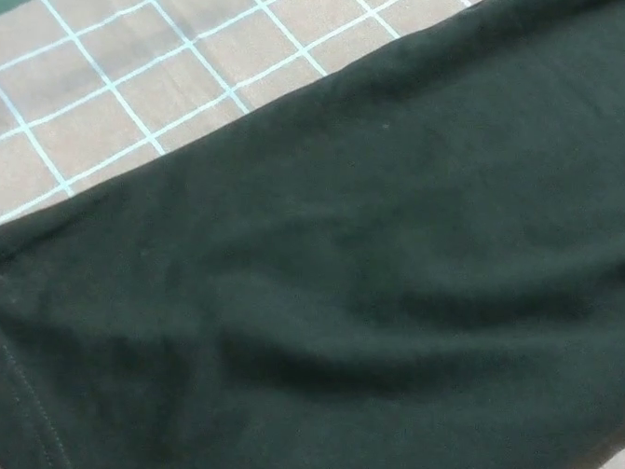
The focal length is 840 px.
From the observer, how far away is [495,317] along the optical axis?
377 mm

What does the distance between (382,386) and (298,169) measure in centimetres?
12.0

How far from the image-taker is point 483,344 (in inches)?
14.62

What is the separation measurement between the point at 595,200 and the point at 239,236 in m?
0.174

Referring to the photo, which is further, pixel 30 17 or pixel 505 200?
pixel 30 17

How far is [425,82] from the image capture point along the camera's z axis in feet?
1.446

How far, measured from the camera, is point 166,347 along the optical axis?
380 millimetres

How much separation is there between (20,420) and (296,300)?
12.5cm

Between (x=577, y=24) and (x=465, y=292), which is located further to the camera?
(x=577, y=24)

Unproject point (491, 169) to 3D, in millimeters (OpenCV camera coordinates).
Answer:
(90, -33, 417)

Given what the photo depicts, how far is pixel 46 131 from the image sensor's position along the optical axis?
1.443 ft

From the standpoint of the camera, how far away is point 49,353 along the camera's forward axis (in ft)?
1.248

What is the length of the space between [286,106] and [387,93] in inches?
2.09

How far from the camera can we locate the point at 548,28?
1.496 ft

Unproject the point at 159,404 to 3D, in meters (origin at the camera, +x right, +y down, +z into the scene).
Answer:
(-0.065, 0.072, 0.367)

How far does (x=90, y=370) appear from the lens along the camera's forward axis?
37.7 centimetres

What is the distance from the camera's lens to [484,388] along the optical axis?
1.185 ft

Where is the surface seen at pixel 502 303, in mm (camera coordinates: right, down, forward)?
(87, 32, 379)

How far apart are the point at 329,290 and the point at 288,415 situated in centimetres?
6.1

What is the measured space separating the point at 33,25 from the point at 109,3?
0.138 feet

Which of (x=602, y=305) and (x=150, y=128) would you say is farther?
(x=150, y=128)
